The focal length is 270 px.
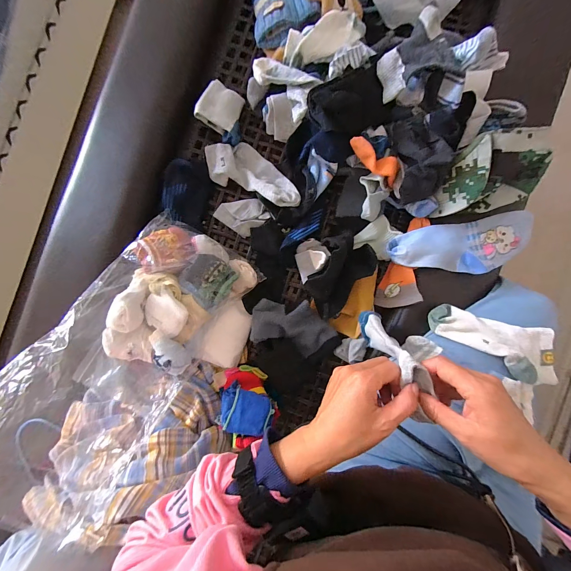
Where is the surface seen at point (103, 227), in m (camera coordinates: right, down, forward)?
(-0.332, -0.105, 0.486)

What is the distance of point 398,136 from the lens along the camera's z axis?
0.42 metres

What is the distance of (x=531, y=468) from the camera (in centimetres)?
20.4

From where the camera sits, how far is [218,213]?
52.7 centimetres

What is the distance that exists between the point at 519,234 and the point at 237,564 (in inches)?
21.12

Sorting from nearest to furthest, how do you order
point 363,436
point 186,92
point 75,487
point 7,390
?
point 363,436 < point 7,390 < point 75,487 < point 186,92

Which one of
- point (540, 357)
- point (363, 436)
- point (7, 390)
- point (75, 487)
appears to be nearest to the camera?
point (363, 436)

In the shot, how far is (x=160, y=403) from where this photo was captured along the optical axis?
432mm

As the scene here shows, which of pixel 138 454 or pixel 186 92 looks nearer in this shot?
pixel 138 454

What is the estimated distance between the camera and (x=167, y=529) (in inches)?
9.66

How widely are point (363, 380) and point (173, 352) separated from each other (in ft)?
0.97

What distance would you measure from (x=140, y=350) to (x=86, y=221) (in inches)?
9.86

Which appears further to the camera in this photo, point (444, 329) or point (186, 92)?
point (186, 92)

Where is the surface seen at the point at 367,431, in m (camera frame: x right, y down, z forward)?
(0.073, 0.130, 0.237)

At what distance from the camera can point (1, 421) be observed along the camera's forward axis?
298 millimetres

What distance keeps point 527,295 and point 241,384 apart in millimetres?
471

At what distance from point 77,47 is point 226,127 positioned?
922mm

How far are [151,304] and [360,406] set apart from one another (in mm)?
340

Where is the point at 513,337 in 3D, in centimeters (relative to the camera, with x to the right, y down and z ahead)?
(32.1, 7.4, 37.5)

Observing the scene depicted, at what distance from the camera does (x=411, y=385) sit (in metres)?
0.26

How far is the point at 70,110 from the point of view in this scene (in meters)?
0.98

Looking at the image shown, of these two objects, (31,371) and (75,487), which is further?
(75,487)

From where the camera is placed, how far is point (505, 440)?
0.697 feet
